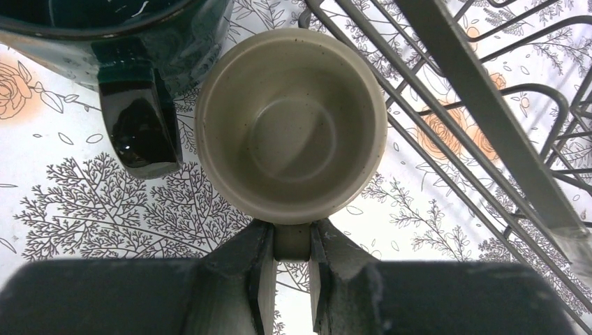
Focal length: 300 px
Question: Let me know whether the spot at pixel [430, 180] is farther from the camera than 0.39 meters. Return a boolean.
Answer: false

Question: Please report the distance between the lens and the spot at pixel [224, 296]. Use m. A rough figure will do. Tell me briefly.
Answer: 0.05 meters.

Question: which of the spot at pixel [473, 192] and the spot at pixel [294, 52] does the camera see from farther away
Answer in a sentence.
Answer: The spot at pixel [473, 192] is further away.

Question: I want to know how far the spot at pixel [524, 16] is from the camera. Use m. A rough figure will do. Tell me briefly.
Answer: Somewhere near 0.21 meters.

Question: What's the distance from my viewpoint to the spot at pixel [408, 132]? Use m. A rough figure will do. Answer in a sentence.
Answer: It's roughly 0.19 meters from the lens.

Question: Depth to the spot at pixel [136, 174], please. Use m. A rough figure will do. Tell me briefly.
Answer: Close to 0.09 meters.

